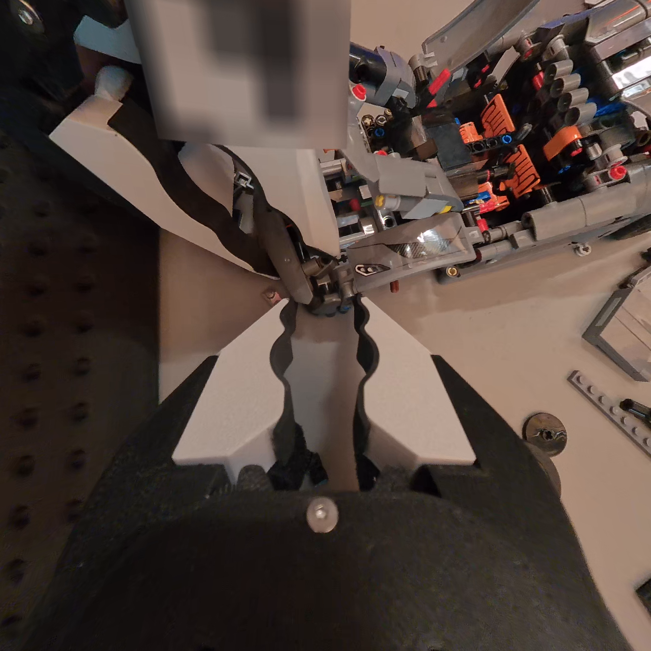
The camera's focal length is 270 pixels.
Can you tell how far point (432, 31) is from the camera? Report lengths in cm. 20 cm.
Which has the larger distance to the camera, point (281, 241) or point (139, 467)? Point (281, 241).
Find the depth of point (15, 477). Report lengths in cm. 12 cm.
